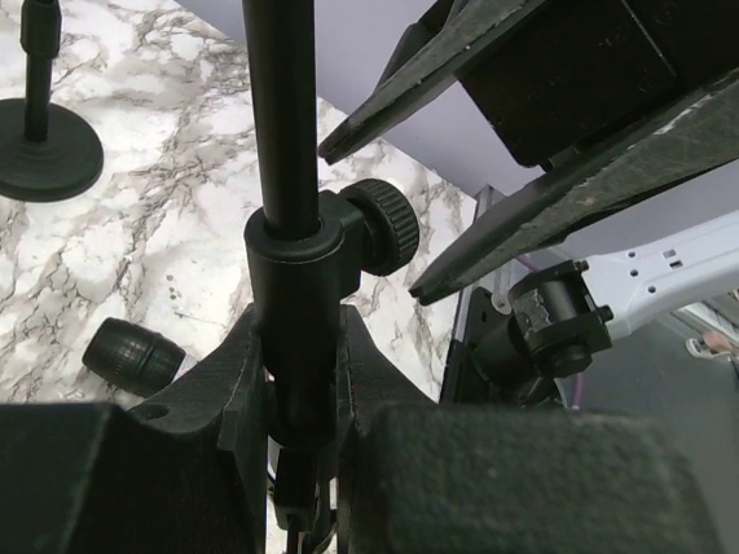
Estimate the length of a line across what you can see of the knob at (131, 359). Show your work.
True span ≈ 4.1 cm
Edge pixels: (119, 385), (147, 330)
Span in the image = √((147 - 119)² + (385 - 330)²) = 62 px
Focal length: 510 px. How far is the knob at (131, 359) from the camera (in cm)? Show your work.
Depth = focal length × true span / span in the image = 510 × 4.1 / 62 = 33.7 cm
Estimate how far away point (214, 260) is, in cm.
46.6
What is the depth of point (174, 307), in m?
0.421
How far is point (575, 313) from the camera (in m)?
0.424
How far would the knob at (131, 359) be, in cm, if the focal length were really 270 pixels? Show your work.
Depth = focal length × true span / span in the image = 270 × 4.1 / 62 = 17.9 cm
